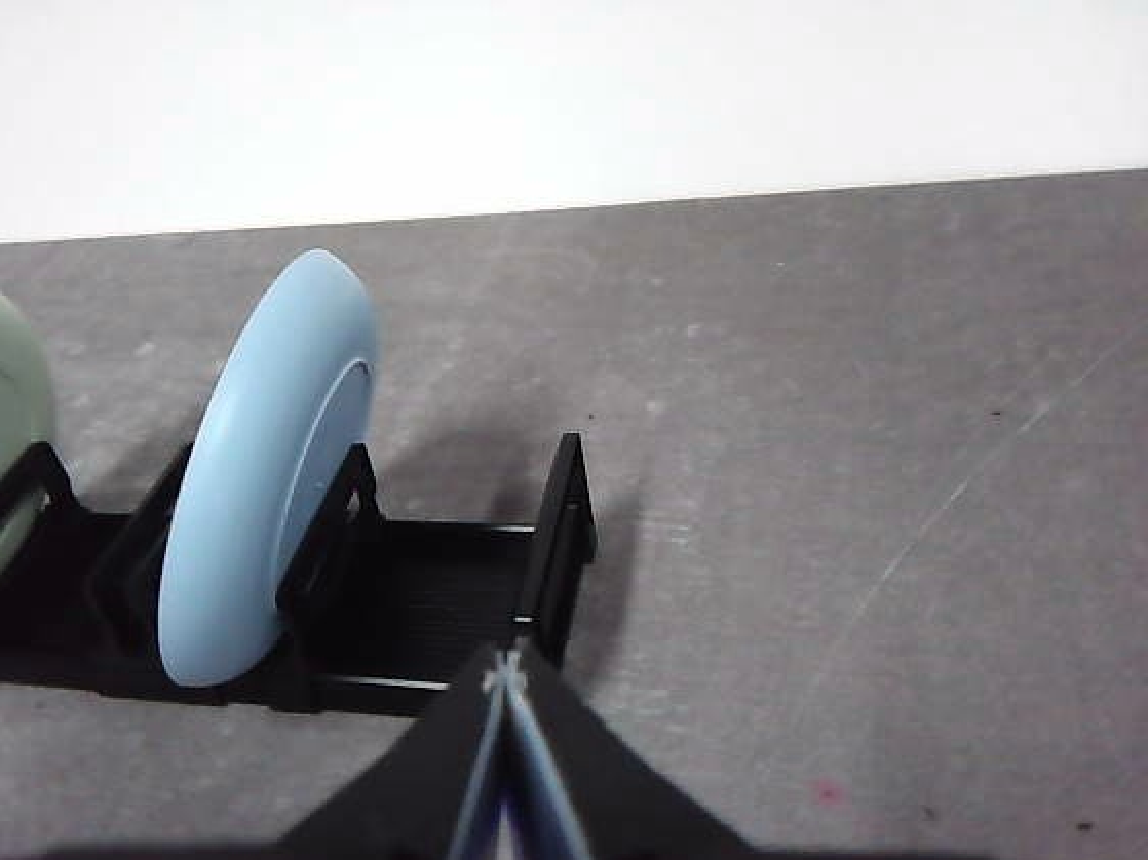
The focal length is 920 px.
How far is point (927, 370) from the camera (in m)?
0.550
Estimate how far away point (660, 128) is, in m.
0.741
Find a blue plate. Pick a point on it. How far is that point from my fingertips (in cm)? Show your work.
Where the fingertips would meet: pixel (506, 668), depth ~ 13.4 cm
Blue plate: pixel (292, 399), depth ~ 33.7 cm
Ahead = object depth - fingertip depth = 33.7 - 13.4 = 20.3 cm
Right of the fingertips ~ -7.8 cm
Down from the fingertips ~ -5.9 cm
Distance = sqrt(ahead**2 + right**2 + down**2) = sqrt(20.3**2 + (-7.8)**2 + (-5.9)**2) = 22.5 cm
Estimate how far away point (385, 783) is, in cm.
9.0
